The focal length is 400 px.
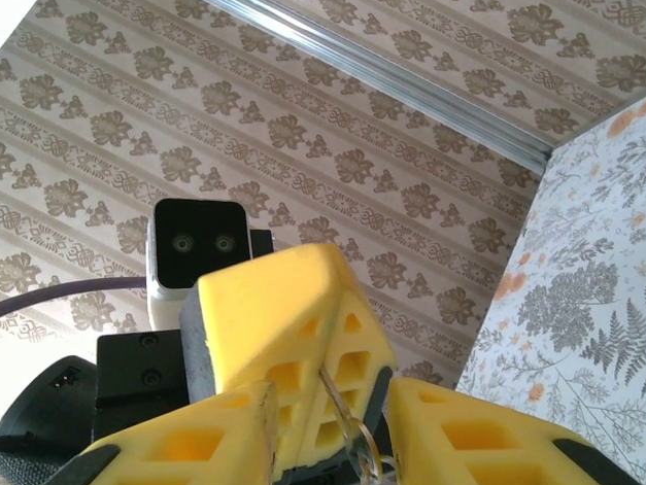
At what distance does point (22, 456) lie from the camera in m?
0.177

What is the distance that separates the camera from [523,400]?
43.3cm

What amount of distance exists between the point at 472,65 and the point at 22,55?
0.781 meters

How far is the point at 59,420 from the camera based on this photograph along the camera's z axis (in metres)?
0.182

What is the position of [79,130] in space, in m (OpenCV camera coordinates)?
(-0.425, -0.196, 0.702)

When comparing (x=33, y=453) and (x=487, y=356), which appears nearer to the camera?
(x=33, y=453)

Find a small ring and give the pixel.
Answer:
(366, 461)

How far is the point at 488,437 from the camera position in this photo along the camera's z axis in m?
0.071

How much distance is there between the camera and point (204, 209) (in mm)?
184

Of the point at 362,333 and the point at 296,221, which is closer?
the point at 362,333

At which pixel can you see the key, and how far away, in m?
[341, 404], 0.099 m

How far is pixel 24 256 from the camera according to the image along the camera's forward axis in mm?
661

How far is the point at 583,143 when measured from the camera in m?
0.580

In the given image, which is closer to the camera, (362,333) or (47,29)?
(362,333)

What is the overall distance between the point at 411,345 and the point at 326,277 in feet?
2.088

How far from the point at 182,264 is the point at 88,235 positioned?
0.605m

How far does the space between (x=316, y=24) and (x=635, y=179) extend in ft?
1.854

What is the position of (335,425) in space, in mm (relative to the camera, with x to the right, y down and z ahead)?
(3, 52, 113)

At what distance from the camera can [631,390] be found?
0.315m
